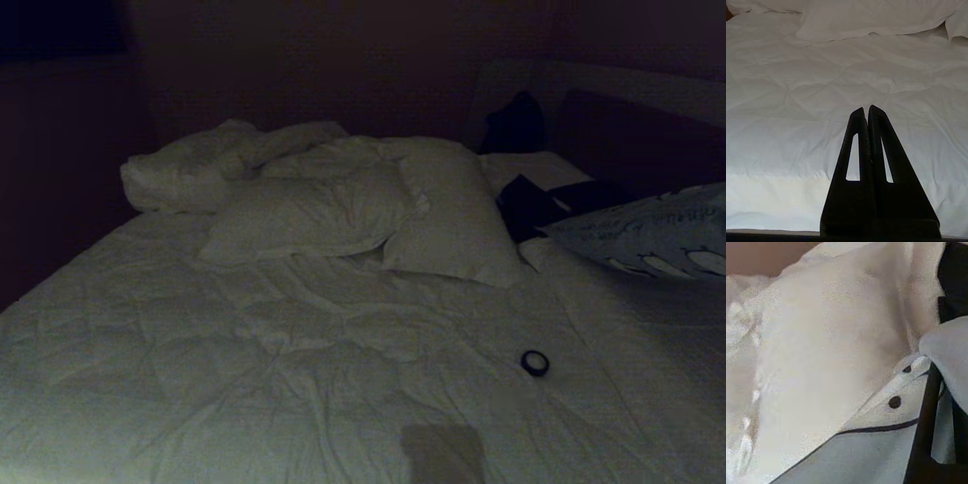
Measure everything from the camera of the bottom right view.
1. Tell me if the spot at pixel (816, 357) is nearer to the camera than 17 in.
No
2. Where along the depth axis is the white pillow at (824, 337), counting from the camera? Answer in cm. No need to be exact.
Somewhere near 86 cm.
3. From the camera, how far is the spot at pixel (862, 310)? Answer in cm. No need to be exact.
The depth is 89 cm.
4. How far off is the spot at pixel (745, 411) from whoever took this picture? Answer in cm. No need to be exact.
The depth is 90 cm.
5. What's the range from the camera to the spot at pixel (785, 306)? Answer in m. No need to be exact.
1.04 m or so.
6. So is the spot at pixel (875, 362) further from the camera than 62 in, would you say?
No
